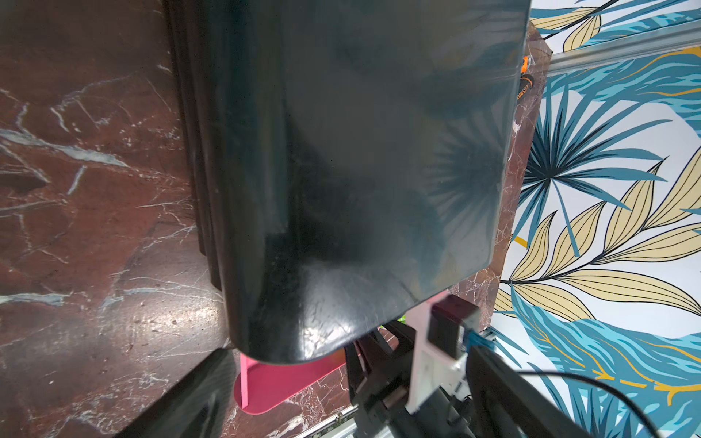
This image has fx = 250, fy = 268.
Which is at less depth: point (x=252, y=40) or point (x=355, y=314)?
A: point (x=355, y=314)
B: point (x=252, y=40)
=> B
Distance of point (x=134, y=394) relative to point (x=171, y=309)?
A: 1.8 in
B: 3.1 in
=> B
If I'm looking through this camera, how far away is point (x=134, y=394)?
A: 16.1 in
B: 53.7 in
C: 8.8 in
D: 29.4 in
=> C
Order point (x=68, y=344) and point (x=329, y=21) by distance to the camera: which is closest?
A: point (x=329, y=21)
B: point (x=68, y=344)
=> A
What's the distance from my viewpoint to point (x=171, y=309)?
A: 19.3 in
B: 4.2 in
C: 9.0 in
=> C
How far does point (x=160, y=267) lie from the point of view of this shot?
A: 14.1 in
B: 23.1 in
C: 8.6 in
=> C
